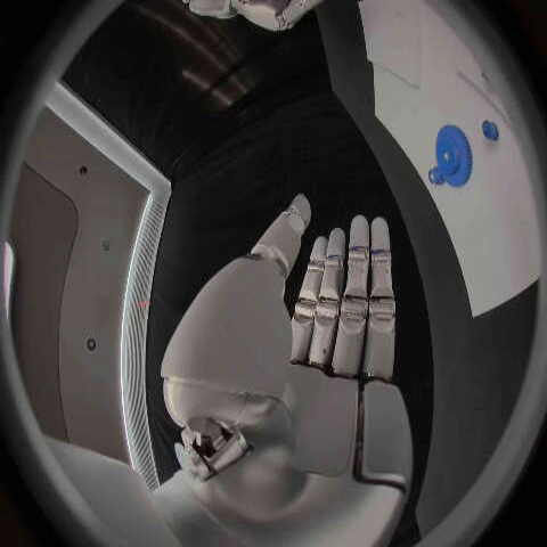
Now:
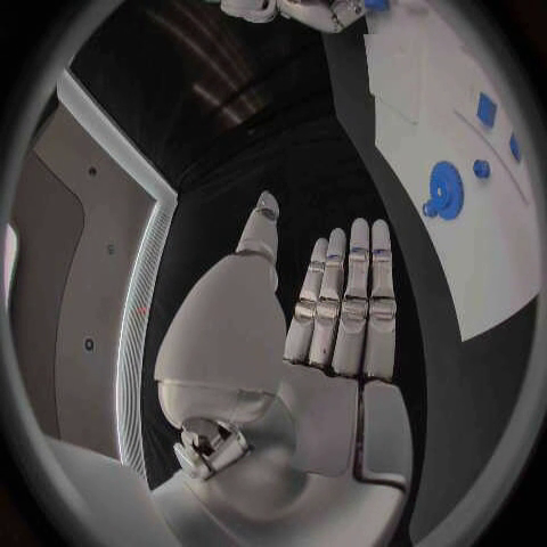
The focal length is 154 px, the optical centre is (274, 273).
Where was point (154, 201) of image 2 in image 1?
[147, 192]
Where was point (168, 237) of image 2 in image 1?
[163, 228]
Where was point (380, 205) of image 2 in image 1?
[381, 178]
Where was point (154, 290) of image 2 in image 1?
[153, 281]
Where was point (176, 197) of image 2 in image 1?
[169, 186]
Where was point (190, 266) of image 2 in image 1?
[187, 254]
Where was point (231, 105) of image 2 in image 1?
[222, 87]
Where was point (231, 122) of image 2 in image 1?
[222, 104]
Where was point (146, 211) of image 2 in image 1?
[140, 203]
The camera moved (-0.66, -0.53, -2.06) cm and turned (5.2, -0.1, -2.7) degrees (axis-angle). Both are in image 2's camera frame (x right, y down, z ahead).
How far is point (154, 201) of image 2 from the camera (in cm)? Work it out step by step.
Same point in image 1: (147, 192)
Lens distortion: too large to triangulate
Depth by eye ≈ 127.2 cm
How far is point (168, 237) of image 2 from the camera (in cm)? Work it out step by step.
Same point in image 1: (163, 228)
Lens distortion: too large to triangulate
Depth by eye ≈ 140.3 cm
